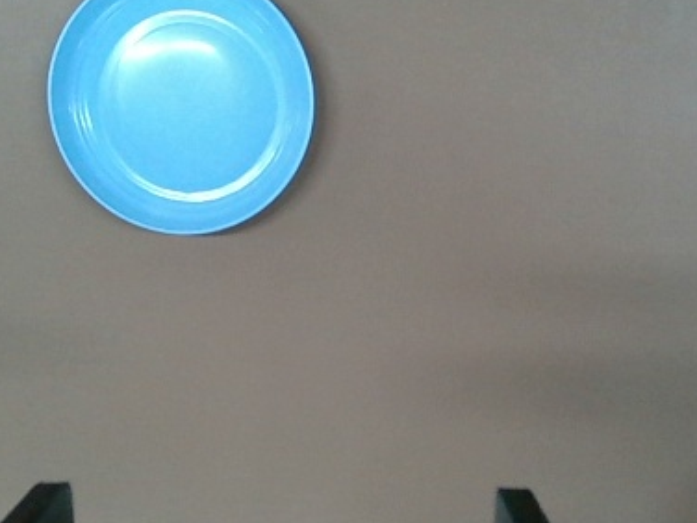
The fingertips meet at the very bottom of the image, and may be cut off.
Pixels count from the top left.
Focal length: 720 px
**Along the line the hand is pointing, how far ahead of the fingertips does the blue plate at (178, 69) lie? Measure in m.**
Still 0.400 metres.

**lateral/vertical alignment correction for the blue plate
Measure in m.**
Translate 0.106 metres left and 0.147 metres up.

